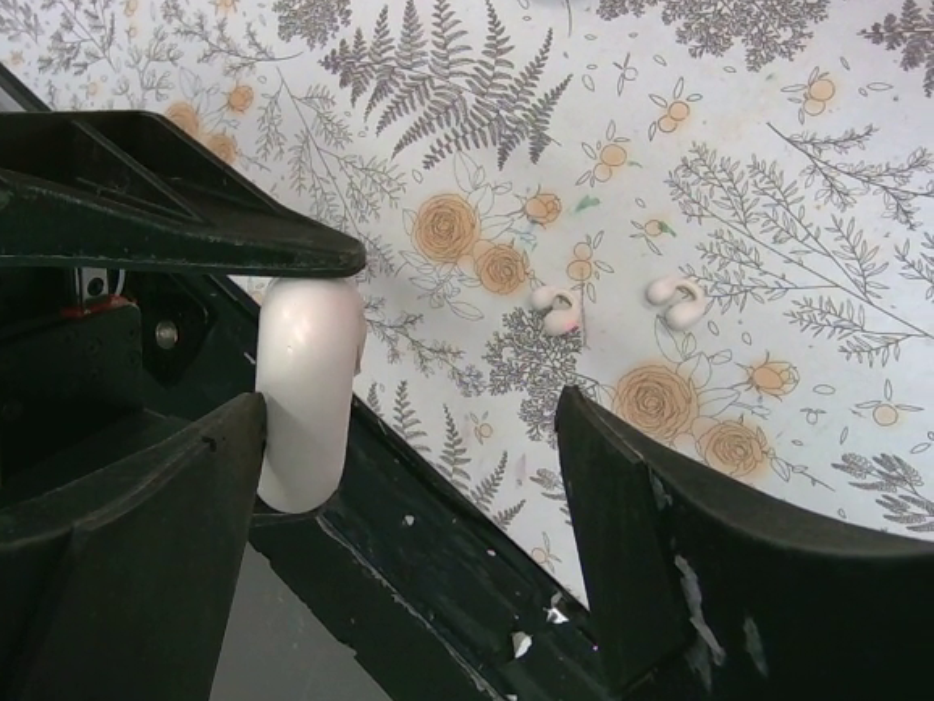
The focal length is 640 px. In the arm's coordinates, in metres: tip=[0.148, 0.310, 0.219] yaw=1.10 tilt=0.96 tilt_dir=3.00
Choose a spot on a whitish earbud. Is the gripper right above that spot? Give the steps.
Whitish earbud: pixel (677, 291)
Going straight down, the gripper lands at: (578, 367)
Offset right in the image ≈ 0.049 m
Offset up in the image ≈ 0.038 m
Image right, in the arm's axes = (cos(yaw), sin(yaw)) = (cos(1.10), sin(1.10)) = (0.454, 0.891)
Image up, in the arm's axes = (-sin(yaw), cos(yaw)) = (-0.891, 0.454)
Move = offset right × image right + offset up × image up = 0.049 × (0.454, 0.891) + 0.038 × (-0.891, 0.454) = (-0.012, 0.061) m
Target = tip + move = (0.148, 0.310) + (-0.012, 0.061) = (0.136, 0.371) m
Distance to move = √((-0.012)² + 0.061²) = 0.062 m
Lined up (within 0.02 m)? 0.062 ≥ 0.02, so no
